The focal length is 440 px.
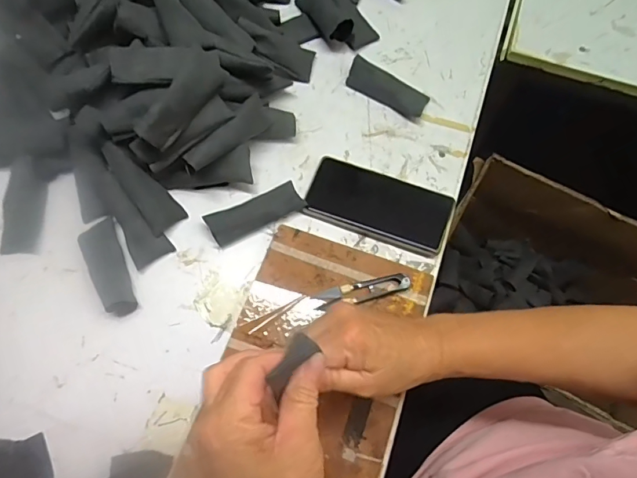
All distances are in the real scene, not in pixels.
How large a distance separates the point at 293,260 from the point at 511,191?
1.909ft

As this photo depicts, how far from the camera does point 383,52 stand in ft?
1.878

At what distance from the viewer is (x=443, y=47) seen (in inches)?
22.45

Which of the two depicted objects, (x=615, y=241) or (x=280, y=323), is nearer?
(x=280, y=323)

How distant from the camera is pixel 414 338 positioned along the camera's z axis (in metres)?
0.309

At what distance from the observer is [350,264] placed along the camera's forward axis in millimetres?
468

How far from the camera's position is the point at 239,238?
1.601ft

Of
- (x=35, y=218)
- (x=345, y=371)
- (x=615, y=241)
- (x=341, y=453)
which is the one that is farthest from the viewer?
(x=615, y=241)

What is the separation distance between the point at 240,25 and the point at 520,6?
380 mm

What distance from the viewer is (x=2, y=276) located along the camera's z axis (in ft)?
1.596

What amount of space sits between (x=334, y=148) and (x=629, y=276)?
74.6cm

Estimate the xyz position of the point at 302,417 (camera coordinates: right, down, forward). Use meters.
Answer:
(-0.008, 0.094, 0.234)

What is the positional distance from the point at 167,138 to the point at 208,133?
4.1cm

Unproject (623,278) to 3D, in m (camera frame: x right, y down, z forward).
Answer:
(0.652, 0.084, 0.898)

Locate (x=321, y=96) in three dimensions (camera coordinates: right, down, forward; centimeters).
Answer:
(0.5, -17.8, 55.4)

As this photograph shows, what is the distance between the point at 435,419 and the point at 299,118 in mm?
394

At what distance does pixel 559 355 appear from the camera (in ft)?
1.019

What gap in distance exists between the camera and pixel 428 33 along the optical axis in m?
0.579

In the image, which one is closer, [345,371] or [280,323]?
[345,371]

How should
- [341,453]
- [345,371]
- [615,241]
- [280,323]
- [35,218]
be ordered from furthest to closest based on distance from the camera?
[615,241] > [35,218] > [280,323] > [341,453] > [345,371]

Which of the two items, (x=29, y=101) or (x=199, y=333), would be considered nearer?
(x=199, y=333)

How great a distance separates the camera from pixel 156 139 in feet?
1.454

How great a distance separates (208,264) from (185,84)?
0.182 m
